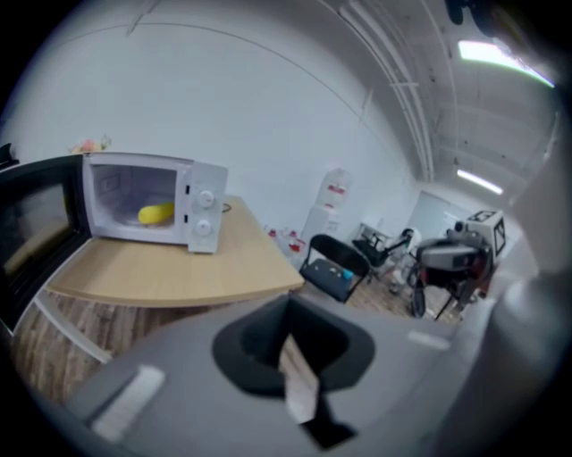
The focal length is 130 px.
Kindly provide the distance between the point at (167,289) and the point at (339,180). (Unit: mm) Around 1533 mm, point to point.
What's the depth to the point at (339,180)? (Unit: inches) Maybe 53.0 in.
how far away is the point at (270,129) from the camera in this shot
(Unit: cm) 97.2 cm or so.
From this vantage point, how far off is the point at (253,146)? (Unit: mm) I'd estimate 973 mm.
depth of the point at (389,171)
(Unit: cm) Somewhere near 213.4 cm.
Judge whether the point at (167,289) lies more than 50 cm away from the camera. No.
